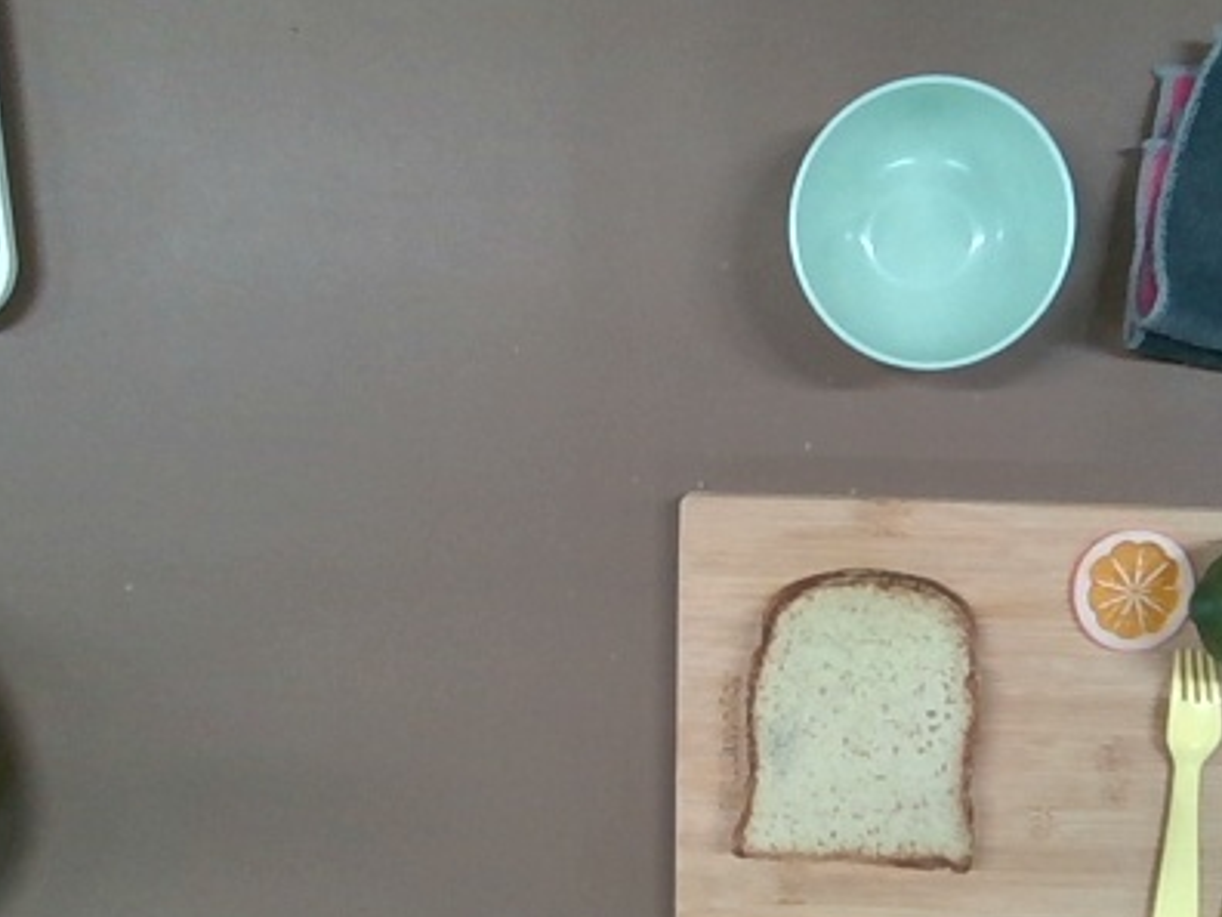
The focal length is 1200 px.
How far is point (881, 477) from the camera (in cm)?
57.6
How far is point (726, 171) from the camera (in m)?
0.556
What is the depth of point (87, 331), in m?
0.580
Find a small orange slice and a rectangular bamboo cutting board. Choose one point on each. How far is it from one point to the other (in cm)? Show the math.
Small orange slice: pixel (1134, 578), depth ≈ 56.2 cm
Rectangular bamboo cutting board: pixel (1072, 770), depth ≈ 58.4 cm
Difference across the image ≈ 9.7 cm
Depth difference = 58.4 - 56.2 = 2.2 cm
Total distance = √(difference across the image² + depth difference²) = √(9.7² + 2.2²) = 9.9 cm
